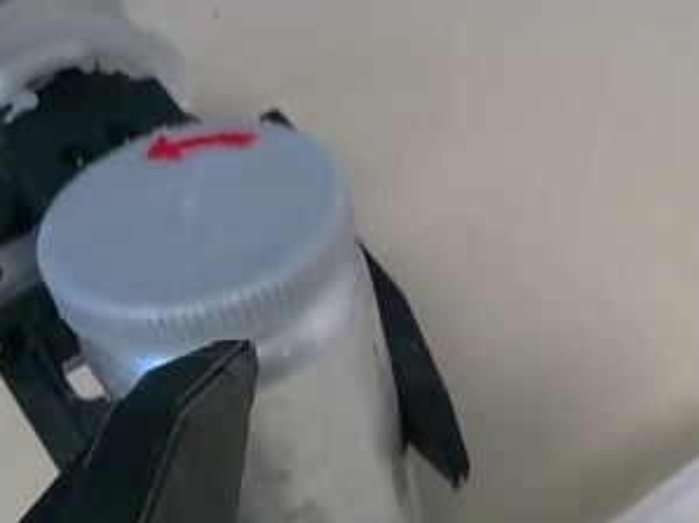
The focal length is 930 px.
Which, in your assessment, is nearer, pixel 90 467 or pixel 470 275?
pixel 90 467

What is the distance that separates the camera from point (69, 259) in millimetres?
138

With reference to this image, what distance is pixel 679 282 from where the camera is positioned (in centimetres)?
30.5

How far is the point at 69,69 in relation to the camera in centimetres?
20.0

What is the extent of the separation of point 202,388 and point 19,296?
0.080 metres

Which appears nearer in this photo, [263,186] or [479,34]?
[263,186]

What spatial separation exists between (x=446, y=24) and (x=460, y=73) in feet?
0.147

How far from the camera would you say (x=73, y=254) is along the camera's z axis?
0.139 metres

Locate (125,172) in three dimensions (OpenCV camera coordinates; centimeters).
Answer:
(-3.5, -1.4, 15.2)

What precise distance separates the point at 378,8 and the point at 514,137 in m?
0.136

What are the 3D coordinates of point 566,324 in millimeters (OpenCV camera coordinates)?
(72, 21, 302)

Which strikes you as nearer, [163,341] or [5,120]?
[163,341]

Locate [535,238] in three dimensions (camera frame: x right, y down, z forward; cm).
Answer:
(6.8, -0.9, 33.5)

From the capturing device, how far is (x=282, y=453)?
5.97 inches

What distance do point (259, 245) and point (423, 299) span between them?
0.193m

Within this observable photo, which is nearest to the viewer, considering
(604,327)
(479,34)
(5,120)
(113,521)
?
(113,521)

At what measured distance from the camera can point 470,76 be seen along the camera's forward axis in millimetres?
418

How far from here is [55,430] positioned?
0.172 metres

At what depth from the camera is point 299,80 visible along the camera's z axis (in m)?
0.444

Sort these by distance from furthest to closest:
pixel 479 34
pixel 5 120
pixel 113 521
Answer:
pixel 479 34, pixel 5 120, pixel 113 521

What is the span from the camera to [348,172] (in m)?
0.385

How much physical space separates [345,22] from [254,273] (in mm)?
364

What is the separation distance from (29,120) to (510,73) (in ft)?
0.869
